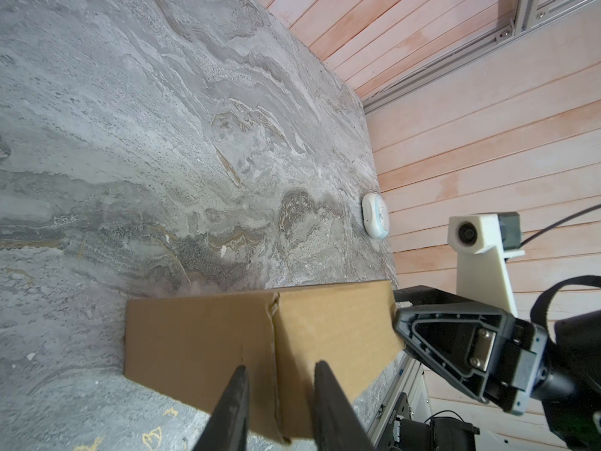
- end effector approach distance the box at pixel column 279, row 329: 1.0 cm
